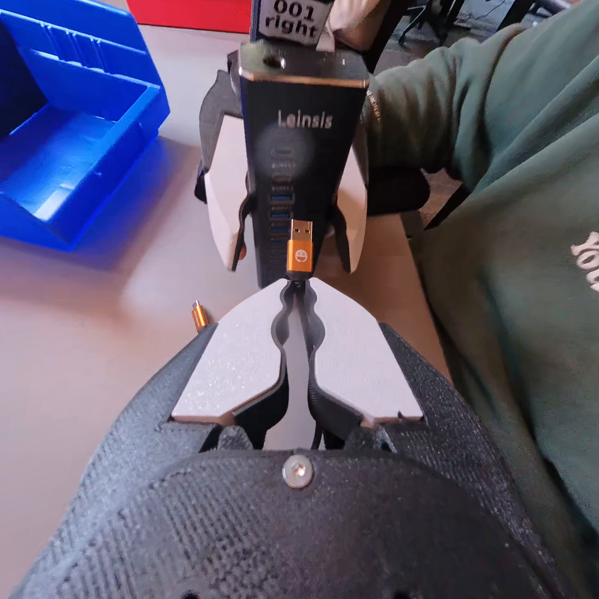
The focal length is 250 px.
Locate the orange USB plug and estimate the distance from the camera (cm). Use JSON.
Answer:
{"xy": [299, 248], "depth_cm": 12.9}

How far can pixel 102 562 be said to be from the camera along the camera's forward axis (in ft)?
0.128

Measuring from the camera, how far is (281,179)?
0.133m

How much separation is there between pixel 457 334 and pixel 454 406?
19.2 cm

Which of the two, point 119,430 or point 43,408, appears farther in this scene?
point 43,408

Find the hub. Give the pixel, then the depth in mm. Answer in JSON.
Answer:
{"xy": [301, 155], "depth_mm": 123}

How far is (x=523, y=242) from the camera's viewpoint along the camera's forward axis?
212 mm

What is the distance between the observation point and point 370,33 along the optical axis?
747 millimetres

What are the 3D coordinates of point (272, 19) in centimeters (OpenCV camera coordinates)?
(-1.6, -16.6, 14.9)

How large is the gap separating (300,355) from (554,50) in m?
0.360

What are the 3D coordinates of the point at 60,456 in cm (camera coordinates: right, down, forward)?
(-15.9, 10.5, 16.8)

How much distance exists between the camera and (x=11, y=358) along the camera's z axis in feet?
0.613

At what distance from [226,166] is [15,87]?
0.321m

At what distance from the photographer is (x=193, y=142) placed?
1.049 feet

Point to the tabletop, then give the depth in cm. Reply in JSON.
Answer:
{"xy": [81, 324], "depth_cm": 20.5}

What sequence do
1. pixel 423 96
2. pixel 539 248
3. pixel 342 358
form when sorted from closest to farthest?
pixel 342 358 → pixel 539 248 → pixel 423 96

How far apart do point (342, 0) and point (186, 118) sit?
55.0 cm

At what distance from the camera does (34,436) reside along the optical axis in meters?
0.170

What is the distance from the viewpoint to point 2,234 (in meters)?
0.217

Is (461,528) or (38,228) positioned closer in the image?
(461,528)
